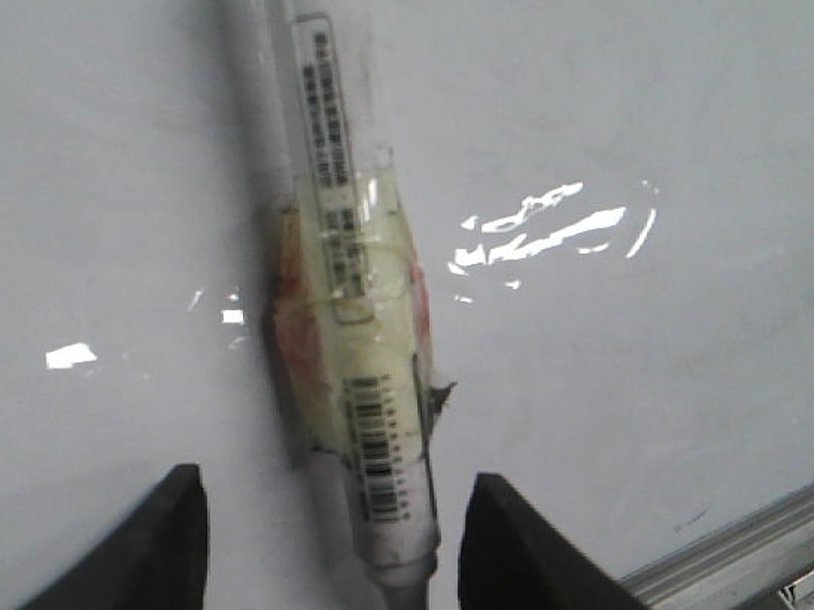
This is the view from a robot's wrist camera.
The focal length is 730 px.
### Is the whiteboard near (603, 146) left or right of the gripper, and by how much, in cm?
6.0 centimeters to the right.

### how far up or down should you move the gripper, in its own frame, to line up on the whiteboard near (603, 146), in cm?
4.9 centimeters up.

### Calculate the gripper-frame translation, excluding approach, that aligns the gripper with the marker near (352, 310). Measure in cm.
0.3 centimeters to the right and 3.2 centimeters up.

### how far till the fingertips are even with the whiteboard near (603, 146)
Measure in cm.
About 6.9 centimeters.

